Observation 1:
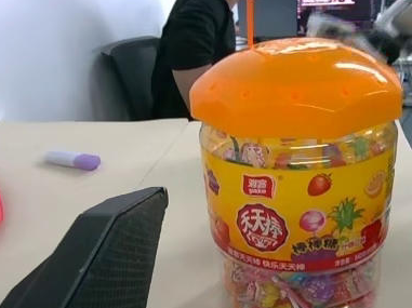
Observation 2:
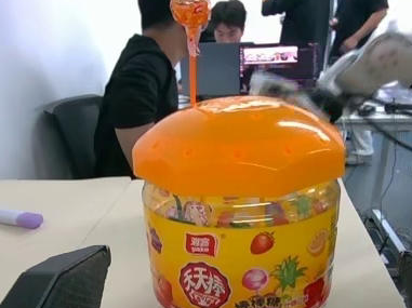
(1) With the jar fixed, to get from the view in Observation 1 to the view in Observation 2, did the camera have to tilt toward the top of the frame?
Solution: yes
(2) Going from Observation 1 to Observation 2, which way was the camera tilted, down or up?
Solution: up
